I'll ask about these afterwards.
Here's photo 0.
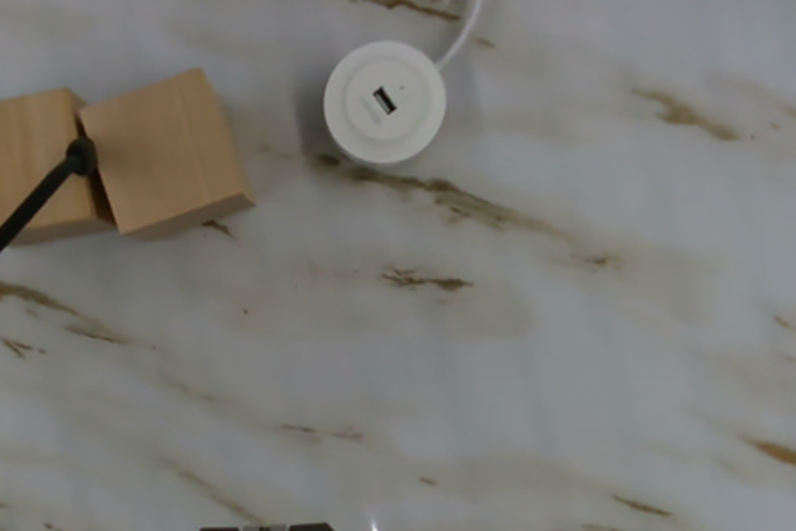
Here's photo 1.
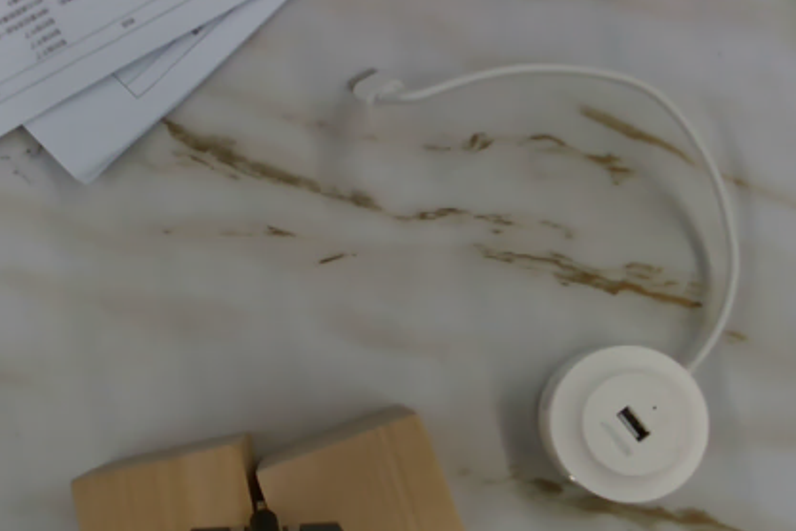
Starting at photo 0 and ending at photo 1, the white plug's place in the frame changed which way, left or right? right
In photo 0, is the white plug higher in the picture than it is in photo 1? yes
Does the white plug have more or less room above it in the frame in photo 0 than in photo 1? less
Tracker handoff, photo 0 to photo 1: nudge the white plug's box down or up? down
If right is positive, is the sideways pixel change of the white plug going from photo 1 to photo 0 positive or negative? negative
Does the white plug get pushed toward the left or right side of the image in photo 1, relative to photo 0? right
